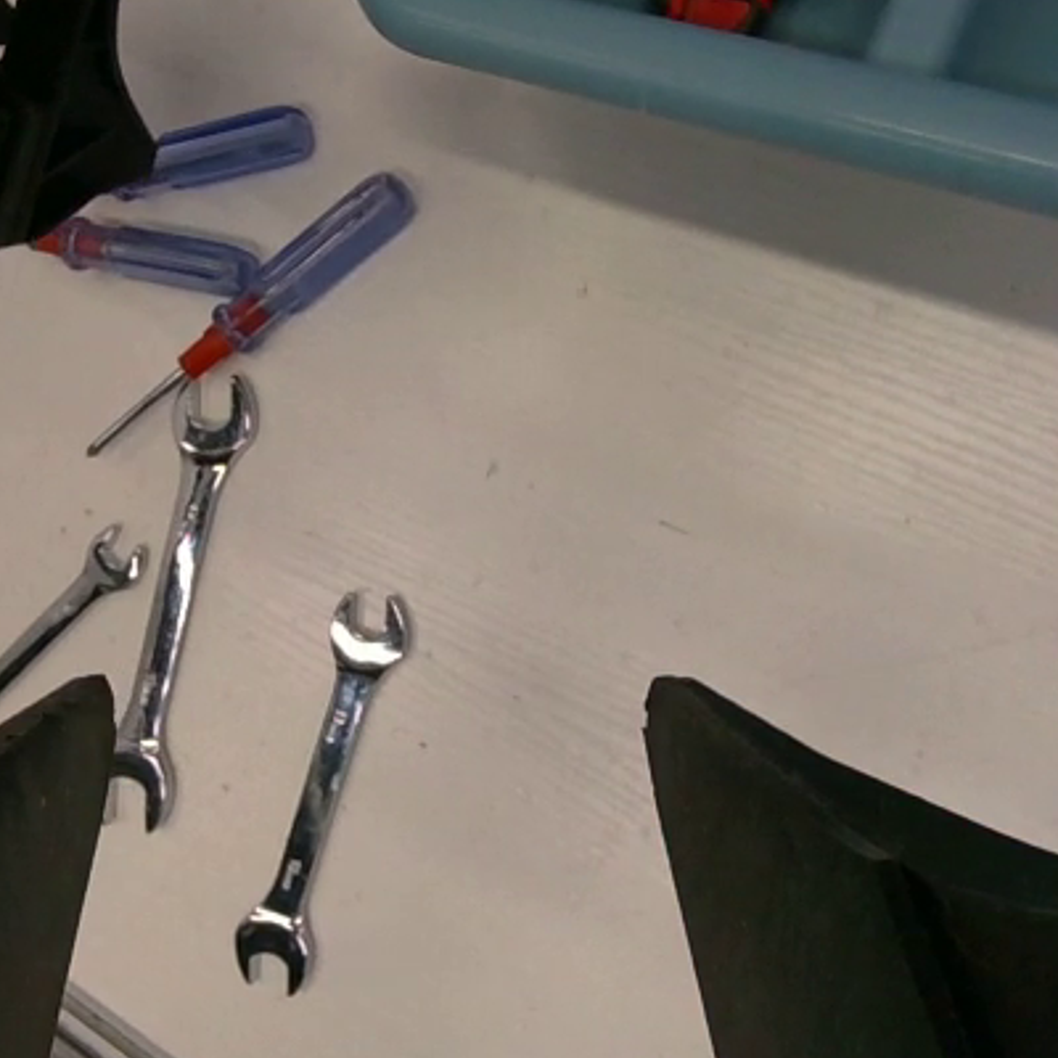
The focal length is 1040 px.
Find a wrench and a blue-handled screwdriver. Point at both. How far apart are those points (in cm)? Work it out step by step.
Wrench: pixel (279, 929), depth: about 38.4 cm
Blue-handled screwdriver: pixel (379, 207), depth: about 34.7 cm
Gap across the image: about 25.8 cm
Depth gap = 38.4 - 34.7 = 3.7 cm
Straight-line distance = sqrt(gap across the image^2 + depth gap^2) = sqrt(25.8^2 + 3.7^2) = 26.1 cm
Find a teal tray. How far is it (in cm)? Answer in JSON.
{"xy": [961, 48], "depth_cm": 24.9}
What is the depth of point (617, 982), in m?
0.336
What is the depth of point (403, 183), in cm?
34.8
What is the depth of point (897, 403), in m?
0.297
